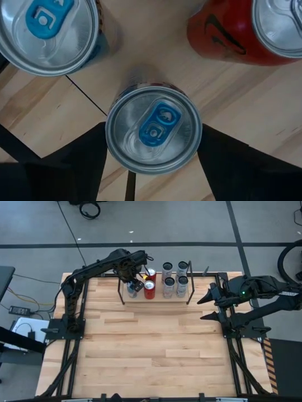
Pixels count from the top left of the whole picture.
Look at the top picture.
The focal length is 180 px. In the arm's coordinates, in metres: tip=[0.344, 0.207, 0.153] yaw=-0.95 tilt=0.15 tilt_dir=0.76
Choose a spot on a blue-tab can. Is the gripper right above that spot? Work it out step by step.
Blue-tab can: pixel (153, 132)
Where the gripper would land: (156, 133)
Gap right in the image ≈ -0.003 m
Gap up in the image ≈ 0.006 m
Image right, in the arm's axes = (cos(yaw), sin(yaw)) = (cos(-0.95), sin(-0.95)) = (0.582, -0.813)
Image up, in the arm's axes = (-sin(yaw), cos(yaw)) = (0.813, 0.582)
Move = gap right × image right + gap up × image up = -0.003 × (0.582, -0.813) + 0.006 × (0.813, 0.582) = (0.003, 0.006) m
Target = tip + move = (0.344, 0.207) + (0.003, 0.006) = (0.347, 0.213) m
Length of the move = √(0.003² + 0.006²) = 0.007 m
Lined up (within 0.02 m)? 0.007 < 0.02, so yes
